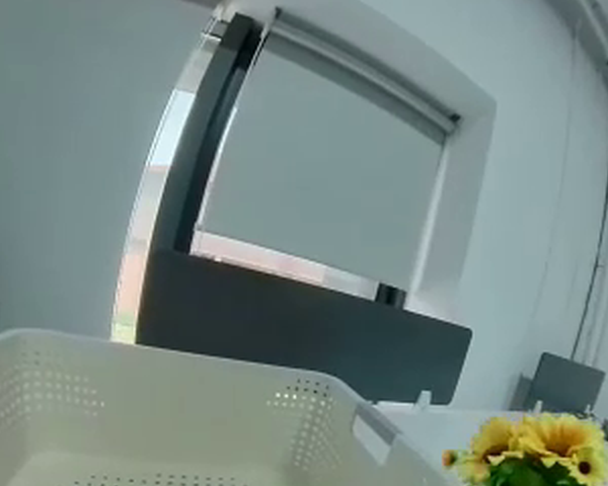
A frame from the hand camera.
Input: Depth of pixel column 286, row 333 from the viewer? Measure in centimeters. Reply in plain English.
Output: From the lens, pixel column 286, row 333 is about 58.2 centimeters away.
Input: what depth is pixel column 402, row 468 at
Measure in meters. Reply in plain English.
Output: The camera is separated from pixel column 402, row 468 by 0.172 meters.
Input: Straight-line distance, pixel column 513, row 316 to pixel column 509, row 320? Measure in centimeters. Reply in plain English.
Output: The 3D distance between pixel column 513, row 316 and pixel column 509, row 320 comes to 3.0 centimeters.
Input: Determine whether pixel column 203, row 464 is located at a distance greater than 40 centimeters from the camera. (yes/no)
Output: No.
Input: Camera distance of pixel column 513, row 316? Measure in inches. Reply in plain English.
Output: The z-distance from the camera to pixel column 513, row 316 is 36.8 inches.
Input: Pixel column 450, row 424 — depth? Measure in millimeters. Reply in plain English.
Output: Looking through the camera, pixel column 450, row 424 is about 606 millimeters away.
